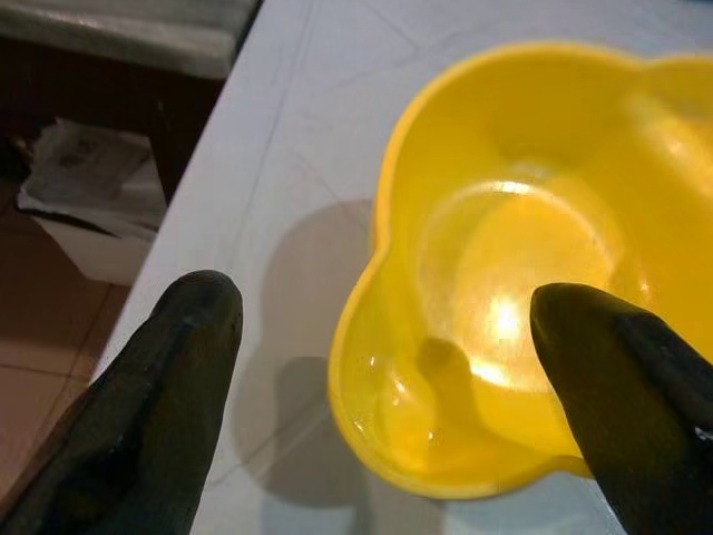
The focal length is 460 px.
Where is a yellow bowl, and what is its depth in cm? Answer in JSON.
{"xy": [548, 162], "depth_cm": 16.5}
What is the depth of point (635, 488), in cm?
7.0
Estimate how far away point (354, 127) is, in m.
0.21
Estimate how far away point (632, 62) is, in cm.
13.9
